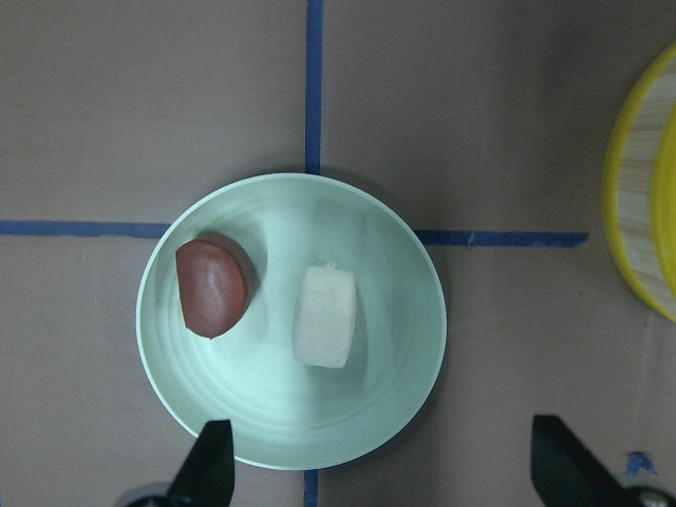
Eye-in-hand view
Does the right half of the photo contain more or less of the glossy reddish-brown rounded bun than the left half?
Less
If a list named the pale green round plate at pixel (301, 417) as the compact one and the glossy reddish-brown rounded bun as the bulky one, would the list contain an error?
Yes
